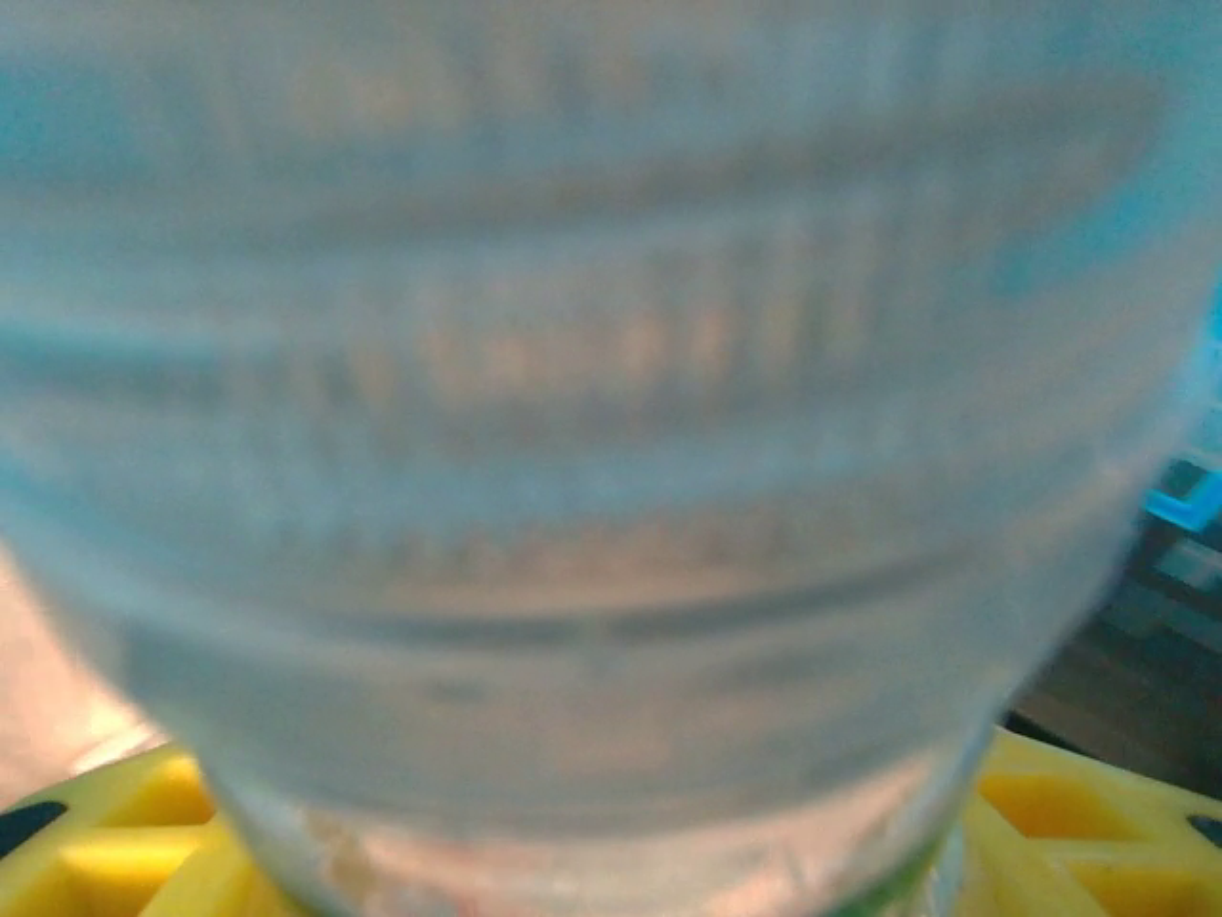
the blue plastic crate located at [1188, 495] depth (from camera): 52.1 cm.
